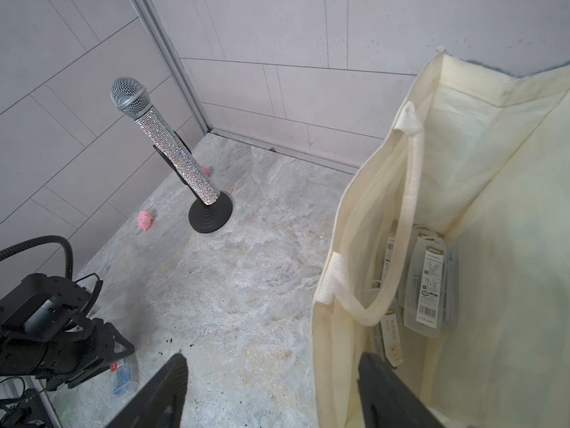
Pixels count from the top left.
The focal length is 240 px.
(1) Quick one: the spot at (516, 151) nearer the lens than the spot at (71, 179)?
Solution: yes
(2) Please compare the spot at (290, 47) and the spot at (471, 178) and say which is nearer to the camera.
Solution: spot at (471, 178)
(3) Tell me if the spot at (261, 204) is beyond 0.37m from the camera.
Solution: yes
(4) The spot at (424, 362) is it farther from camera than the spot at (91, 392)?
Solution: no
(5) For the log: distance between the spot at (424, 362) and the spot at (516, 151)? Give it in m. Digits only.
Solution: 0.262
